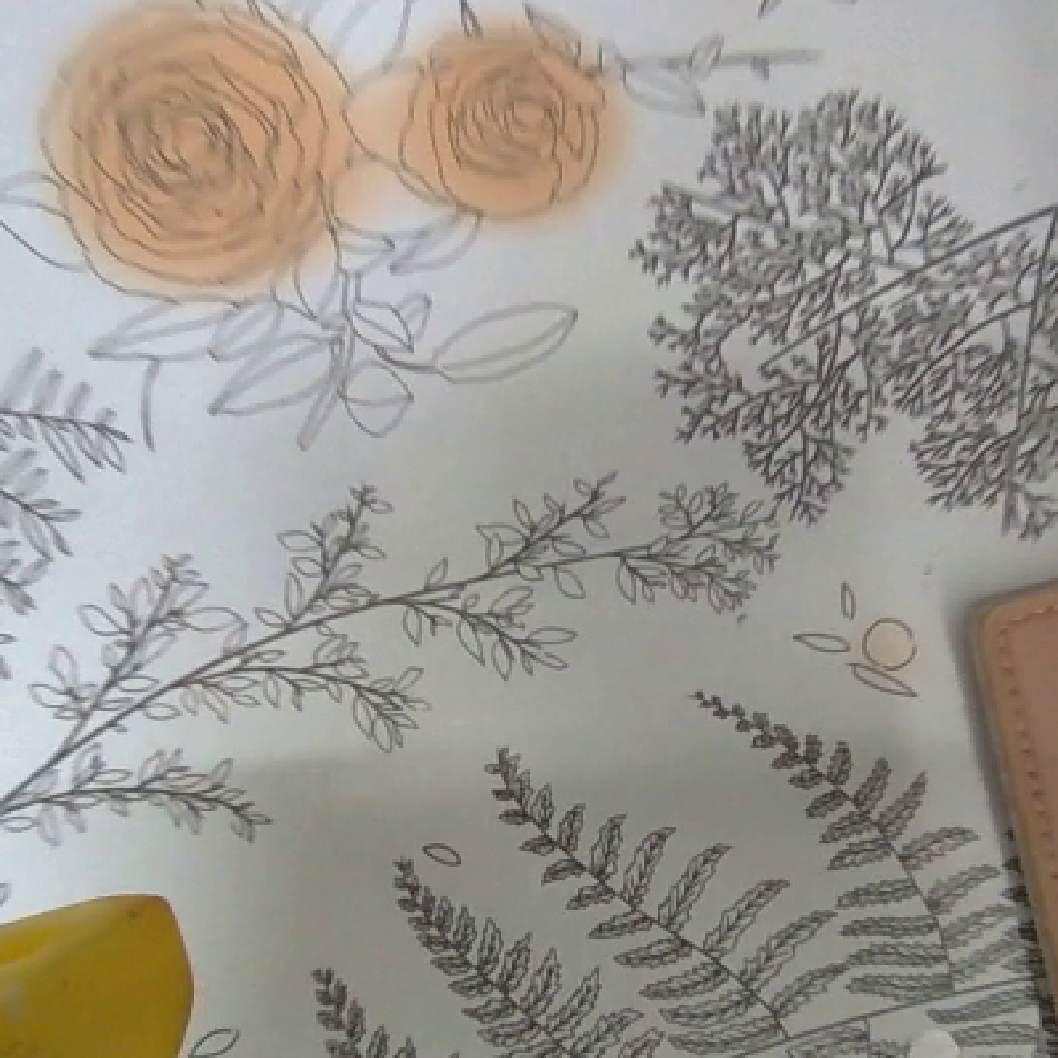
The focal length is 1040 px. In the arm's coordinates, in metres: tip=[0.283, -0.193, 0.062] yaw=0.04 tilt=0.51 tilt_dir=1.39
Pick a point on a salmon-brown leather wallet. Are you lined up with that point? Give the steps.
Salmon-brown leather wallet: pixel (1035, 650)
Spot straight below the gripper: (652, 824)
Offset right in the picture ≈ 0.053 m
Offset up in the picture ≈ 0.023 m
Picture right, in the arm's axes = (cos(yaw), sin(yaw)) = (cos(0.04), sin(0.04)) = (0.999, 0.040)
Picture up, in the arm's axes = (-sin(yaw), cos(yaw)) = (-0.040, 0.999)
Move = offset right * picture right + offset up * picture up = 0.053 * (0.999, 0.040) + 0.023 * (-0.040, 0.999) = (0.052, 0.025) m
New position = tip + move = (0.283, -0.193) + (0.052, 0.025) = (0.335, -0.168) m
Distance to move = sqrt(0.052^2 + 0.025^2) = 0.058 m
Lined up (within 0.02 m)? 0.058 >= 0.02, so no
